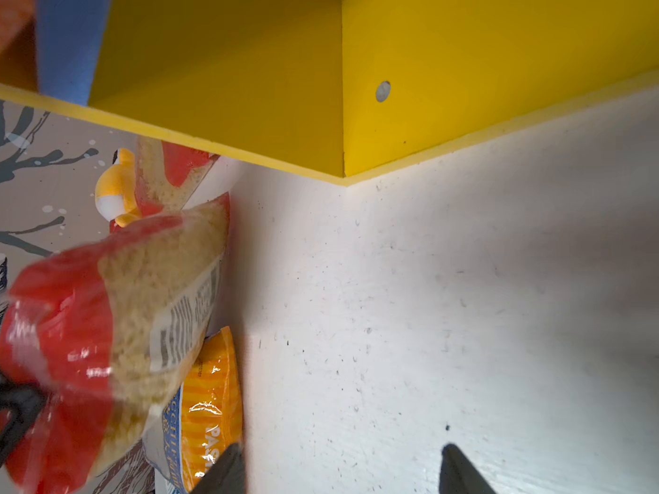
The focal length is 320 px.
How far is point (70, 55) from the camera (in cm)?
8.5
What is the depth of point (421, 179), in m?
0.164
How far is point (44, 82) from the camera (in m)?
0.096
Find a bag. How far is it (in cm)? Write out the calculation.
Position in the image: (110, 307)
Opposite edges: (82, 246), (153, 421)
Size in the image = sqrt((153 - 82)**2 + (421 - 246)**2) = 189 px
Physical size ~ 12.9 cm
Distance from the camera = focal length * physical size / size in the image = 320 * 12.9 / 189 = 21.8 cm
